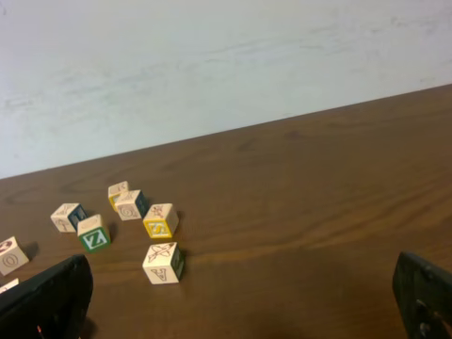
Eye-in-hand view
Left/right offset of the wooden block at (160, 220) with respect to the end effector?
A: 4in left B: 4in right
A
The wooden block at (160, 220) — how far ahead of the fingertips along the approach axis?
A: 9in B: 82in C: 40in D: 19in
A
Which side of the fingers is the green-marked cube at (93, 234) on, and how far over?
A: 7in right B: 7in left
B
What is the remaining forward travel for the fingers to reach the green-marked cube at (93, 234)?
A: 9in B: 24in C: 6in D: 15in
A
